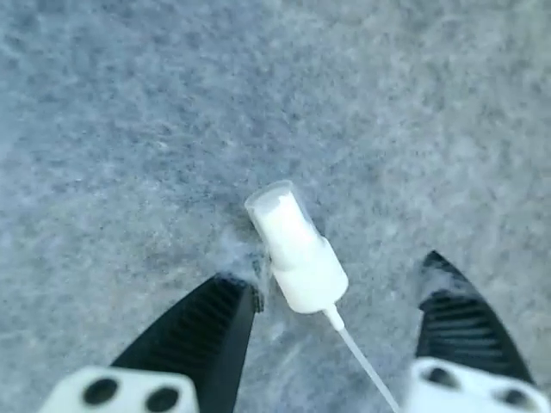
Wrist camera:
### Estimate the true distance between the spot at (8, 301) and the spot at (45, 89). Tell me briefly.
Somewhere around 7.3 cm.

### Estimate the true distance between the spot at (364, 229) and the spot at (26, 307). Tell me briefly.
Somewhere around 12.3 cm.

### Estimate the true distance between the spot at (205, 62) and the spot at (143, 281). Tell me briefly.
Somewhere around 7.8 cm.

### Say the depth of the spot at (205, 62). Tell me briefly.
Around 12.2 cm.

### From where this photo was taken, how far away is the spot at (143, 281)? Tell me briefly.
It's about 13.9 cm away.

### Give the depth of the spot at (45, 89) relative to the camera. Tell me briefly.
11.7 cm.

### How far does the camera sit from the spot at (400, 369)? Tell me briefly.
16.8 cm or so.

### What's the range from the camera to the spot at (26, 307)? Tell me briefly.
Approximately 13.5 cm.

